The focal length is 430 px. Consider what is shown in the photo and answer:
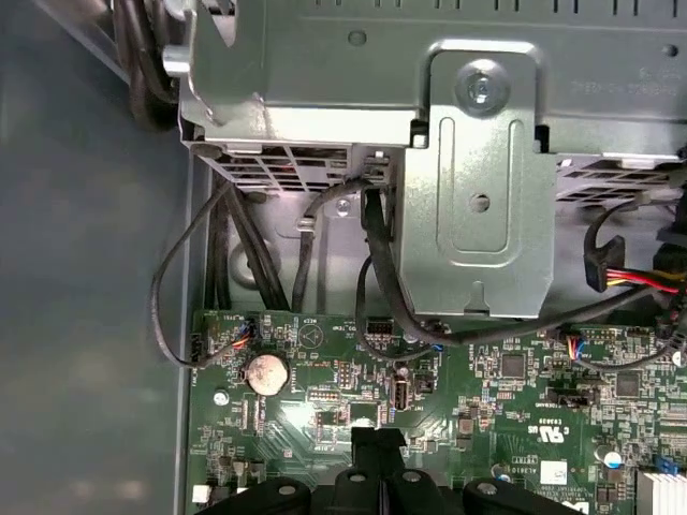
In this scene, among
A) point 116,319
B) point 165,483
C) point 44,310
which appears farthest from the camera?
point 165,483

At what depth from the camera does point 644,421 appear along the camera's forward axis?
211 mm

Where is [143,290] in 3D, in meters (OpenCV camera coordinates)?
(-0.079, 0.011, 0.169)

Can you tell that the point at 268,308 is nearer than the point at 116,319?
No

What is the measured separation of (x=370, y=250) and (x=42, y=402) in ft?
0.345

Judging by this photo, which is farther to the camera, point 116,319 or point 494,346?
point 494,346

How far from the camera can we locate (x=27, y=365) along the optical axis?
0.357 feet

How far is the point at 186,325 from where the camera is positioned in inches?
8.23

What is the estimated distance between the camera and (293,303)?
22.6 cm

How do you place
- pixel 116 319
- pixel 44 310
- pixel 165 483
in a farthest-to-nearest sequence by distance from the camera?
1. pixel 165 483
2. pixel 116 319
3. pixel 44 310

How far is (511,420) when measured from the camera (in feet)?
0.696

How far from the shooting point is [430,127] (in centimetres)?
13.4

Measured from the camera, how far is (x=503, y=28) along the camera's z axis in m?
0.134

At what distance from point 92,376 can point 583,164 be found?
18.0 cm

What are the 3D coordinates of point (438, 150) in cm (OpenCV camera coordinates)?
(3.0, -3.6, 13.4)

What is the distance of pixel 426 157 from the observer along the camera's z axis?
0.438 ft

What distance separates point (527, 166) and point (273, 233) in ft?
0.458

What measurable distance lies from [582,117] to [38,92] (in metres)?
0.159

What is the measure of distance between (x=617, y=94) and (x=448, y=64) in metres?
0.055

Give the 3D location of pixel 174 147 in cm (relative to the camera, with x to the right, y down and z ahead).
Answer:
(-7.6, -5.3, 19.1)

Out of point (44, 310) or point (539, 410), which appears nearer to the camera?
point (44, 310)

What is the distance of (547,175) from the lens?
13.3cm

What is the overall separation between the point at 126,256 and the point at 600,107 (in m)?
0.170
